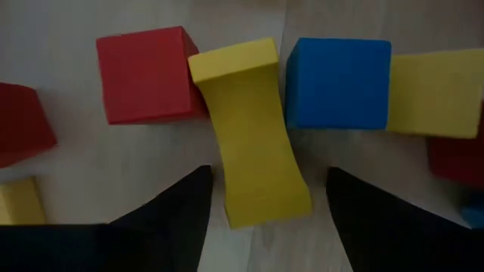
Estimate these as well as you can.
For the yellow block at (x=234, y=70) to end up where the red block at (x=152, y=94) is, the camera-frame move is 1 inch to the left, 0 inches down and 0 inches forward.
Relative to the blue block at (x=338, y=67), the gripper is on the left.
